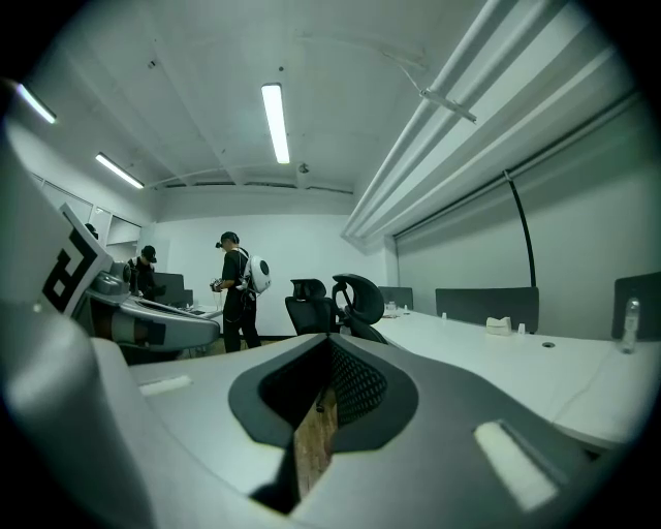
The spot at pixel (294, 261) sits 109.2in from the camera.
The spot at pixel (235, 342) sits 52.2in from the camera.
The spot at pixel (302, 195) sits 120.4in from the camera.
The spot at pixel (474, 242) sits 40.2in from the camera.
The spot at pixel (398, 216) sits 73.1in from the camera.
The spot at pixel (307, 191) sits 121.2in from the camera.
